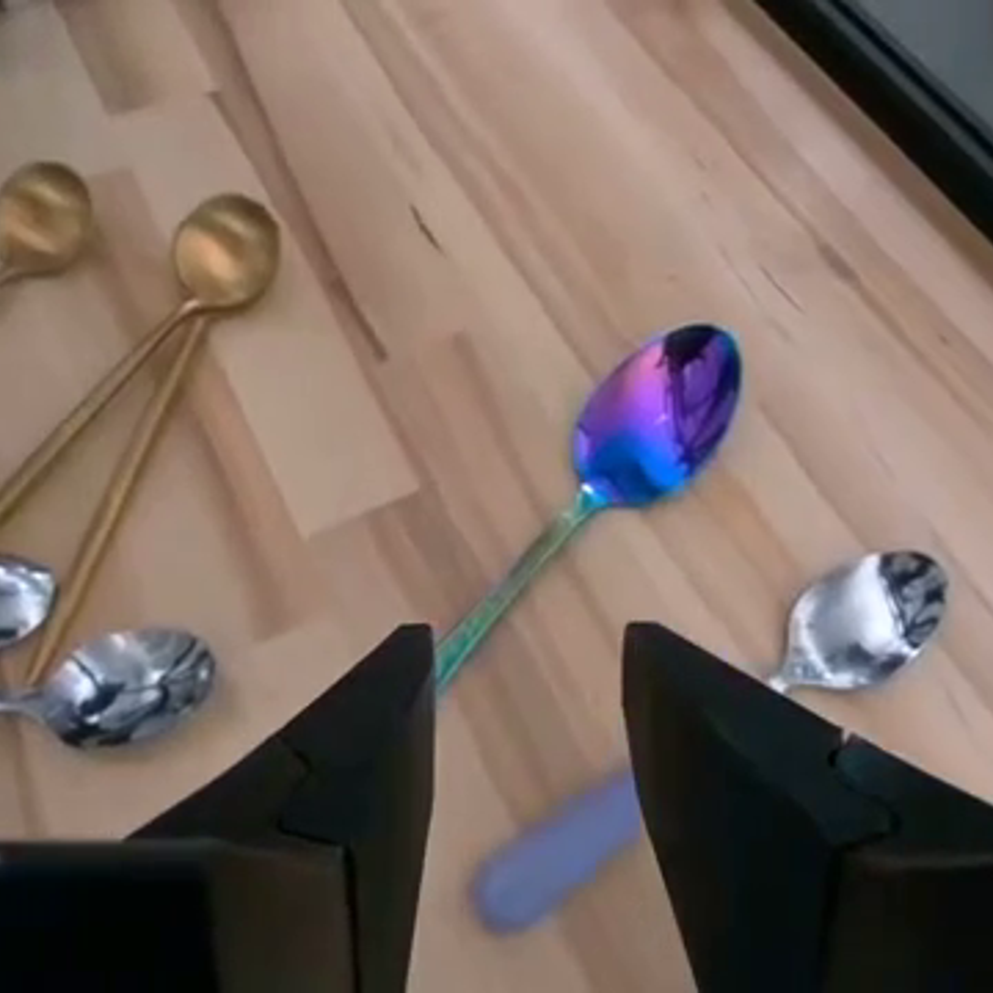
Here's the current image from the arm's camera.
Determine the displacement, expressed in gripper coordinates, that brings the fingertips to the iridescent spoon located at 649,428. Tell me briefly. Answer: You'd move 4.9 centimetres right, 2.0 centimetres down and 17.1 centimetres forward.
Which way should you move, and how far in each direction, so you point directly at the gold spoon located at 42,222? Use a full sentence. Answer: The in-plane displacement between the gripper axis and the gold spoon located at 42,222 amounts to 15.5 centimetres left and 3.8 centimetres up.
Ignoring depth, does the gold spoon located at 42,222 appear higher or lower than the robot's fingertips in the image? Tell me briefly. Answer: The gold spoon located at 42,222 is higher in the image.
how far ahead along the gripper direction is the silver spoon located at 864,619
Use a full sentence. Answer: Ignoring sideways offset, the silver spoon located at 864,619 is ahead of the fingertips along the gripper's pointing direction by 13.2 centimetres.
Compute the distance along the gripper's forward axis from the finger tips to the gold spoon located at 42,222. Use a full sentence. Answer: The along-axis distance from the fingertips to the gold spoon located at 42,222 works out to 22.8 centimetres.
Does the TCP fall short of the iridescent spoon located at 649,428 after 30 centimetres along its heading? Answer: no
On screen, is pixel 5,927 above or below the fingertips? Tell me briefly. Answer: In the picture, pixel 5,927 is below the fingertips.
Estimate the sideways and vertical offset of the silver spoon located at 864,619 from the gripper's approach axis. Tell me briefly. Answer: You'd move 10.6 centimetres right and 6.5 centimetres down.
